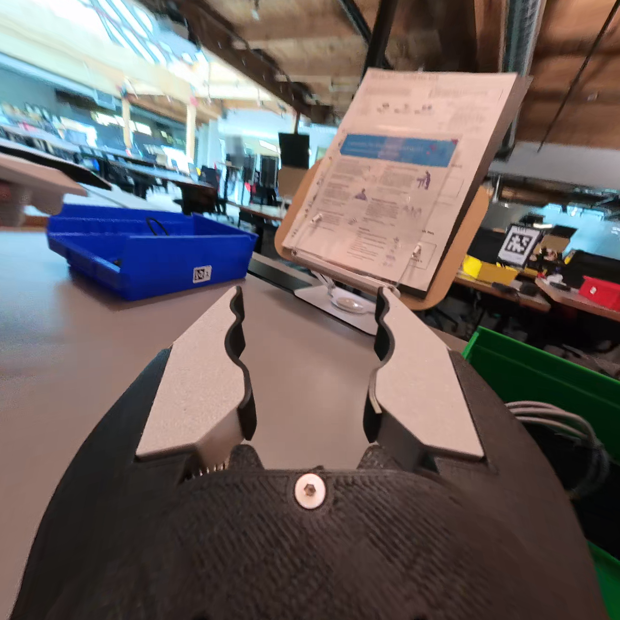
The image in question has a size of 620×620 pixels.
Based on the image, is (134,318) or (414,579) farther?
(134,318)

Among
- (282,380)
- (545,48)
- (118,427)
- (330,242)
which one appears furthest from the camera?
(545,48)

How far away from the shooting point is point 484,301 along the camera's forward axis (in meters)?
1.480

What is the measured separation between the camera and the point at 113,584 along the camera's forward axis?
0.039m

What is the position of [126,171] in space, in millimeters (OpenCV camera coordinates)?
(-2300, -1737, 3265)

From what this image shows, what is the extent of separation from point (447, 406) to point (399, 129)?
1.893 feet

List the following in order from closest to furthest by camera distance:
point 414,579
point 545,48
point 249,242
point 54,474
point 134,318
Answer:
point 414,579 < point 54,474 < point 134,318 < point 249,242 < point 545,48

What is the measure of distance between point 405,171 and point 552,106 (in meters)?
6.509

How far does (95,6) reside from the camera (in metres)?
4.188

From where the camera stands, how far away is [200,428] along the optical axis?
6.4cm

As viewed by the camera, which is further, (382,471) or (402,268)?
(402,268)

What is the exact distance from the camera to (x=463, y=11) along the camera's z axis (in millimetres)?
2541

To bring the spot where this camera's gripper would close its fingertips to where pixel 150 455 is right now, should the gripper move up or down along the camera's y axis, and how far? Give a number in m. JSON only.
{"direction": "down", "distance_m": 0.047}

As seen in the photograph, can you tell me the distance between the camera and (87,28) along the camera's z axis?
4471 millimetres

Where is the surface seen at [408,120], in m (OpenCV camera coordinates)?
(0.187, -0.363, 0.497)

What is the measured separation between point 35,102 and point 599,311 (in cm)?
794.6

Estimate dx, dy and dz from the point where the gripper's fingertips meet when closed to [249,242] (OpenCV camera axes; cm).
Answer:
(-13.2, -13.2, 41.5)

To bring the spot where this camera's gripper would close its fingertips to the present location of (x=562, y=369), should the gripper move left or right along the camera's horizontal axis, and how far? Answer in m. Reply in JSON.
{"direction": "right", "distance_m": 0.299}

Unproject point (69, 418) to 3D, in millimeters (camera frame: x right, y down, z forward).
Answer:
(-197, 89, 213)

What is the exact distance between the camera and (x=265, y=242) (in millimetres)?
2996

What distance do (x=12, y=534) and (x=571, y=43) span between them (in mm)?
5938

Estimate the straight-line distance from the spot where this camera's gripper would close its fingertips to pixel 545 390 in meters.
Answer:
0.351

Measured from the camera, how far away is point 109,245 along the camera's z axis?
1.674 feet

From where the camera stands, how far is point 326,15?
4008mm

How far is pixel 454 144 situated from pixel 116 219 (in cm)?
64.2

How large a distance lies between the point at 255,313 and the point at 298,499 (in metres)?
0.430

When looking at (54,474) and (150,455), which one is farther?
(54,474)
